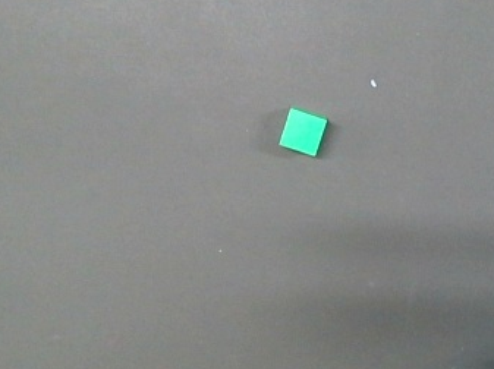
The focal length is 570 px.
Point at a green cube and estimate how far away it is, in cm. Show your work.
Pixel: (304, 129)
Edge pixels: (297, 150), (309, 113)
Size in pixels = √((309 − 297)² + (150 − 113)²) = 39 px
Real size ≈ 3.6 cm
Distance from the camera = focal length × real size / size in pixels = 570 × 3.6 / 39 = 52.6 cm
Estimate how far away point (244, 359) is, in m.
0.61
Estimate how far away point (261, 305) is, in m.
0.59
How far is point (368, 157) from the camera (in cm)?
55.8
